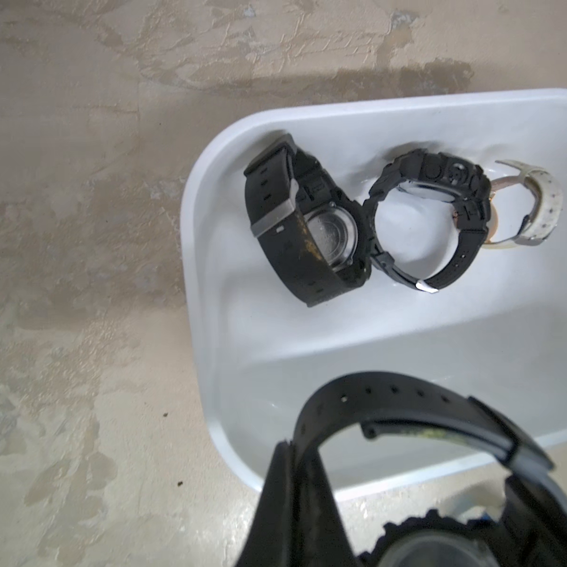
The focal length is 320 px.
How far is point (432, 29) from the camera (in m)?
0.23
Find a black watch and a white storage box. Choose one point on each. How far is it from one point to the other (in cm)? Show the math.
Black watch: pixel (446, 178), depth ≈ 17.0 cm
White storage box: pixel (550, 333), depth ≈ 22.0 cm
Offset in the image plane ≈ 13.0 cm
Depth offset = 22.0 - 17.0 = 5.0 cm
Total distance = √(offset in the image plane² + depth offset²) = √(13.0² + 5.0²) = 13.9 cm
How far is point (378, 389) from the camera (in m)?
0.08
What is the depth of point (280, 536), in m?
0.06
